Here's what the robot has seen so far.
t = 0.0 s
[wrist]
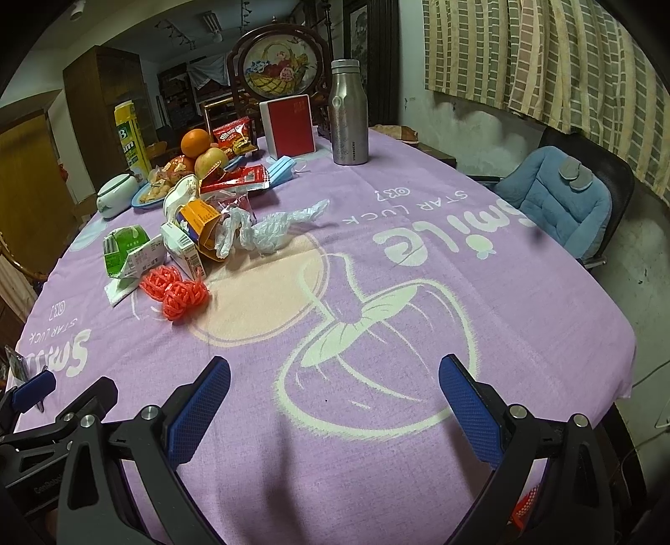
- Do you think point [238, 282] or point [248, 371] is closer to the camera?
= point [248, 371]
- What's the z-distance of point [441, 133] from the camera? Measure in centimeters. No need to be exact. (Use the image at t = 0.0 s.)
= 125
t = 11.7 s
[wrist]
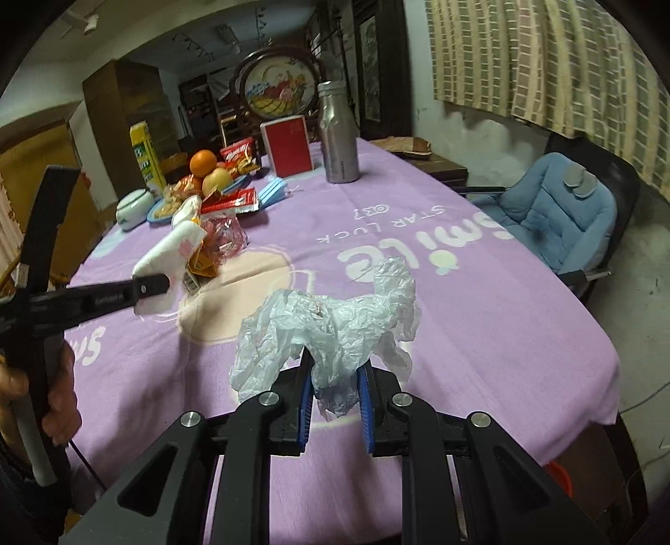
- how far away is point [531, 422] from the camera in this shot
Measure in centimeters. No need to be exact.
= 13
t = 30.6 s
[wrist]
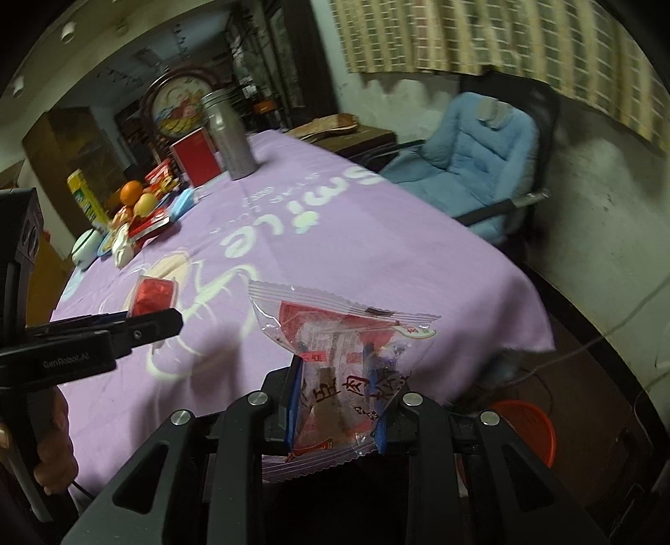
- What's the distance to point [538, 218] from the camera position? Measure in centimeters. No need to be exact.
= 74
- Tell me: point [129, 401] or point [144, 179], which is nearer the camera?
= point [129, 401]
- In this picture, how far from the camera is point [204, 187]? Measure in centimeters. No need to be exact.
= 56
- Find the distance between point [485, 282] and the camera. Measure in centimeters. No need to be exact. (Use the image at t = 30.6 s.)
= 18
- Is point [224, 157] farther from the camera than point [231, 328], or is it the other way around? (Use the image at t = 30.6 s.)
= point [224, 157]
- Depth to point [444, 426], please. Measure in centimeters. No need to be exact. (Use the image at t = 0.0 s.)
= 14
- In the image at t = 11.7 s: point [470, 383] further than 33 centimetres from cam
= Nope
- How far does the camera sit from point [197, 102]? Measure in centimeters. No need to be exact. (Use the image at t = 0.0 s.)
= 320
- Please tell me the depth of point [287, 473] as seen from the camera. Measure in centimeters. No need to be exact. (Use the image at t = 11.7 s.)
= 14
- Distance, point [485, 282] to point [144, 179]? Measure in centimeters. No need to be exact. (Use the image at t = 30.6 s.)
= 89
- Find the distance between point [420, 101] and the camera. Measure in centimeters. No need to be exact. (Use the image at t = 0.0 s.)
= 128
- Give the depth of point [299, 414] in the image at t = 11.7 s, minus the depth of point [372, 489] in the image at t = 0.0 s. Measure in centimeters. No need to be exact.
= -4
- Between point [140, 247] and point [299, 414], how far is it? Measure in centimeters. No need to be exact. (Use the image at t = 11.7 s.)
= 59
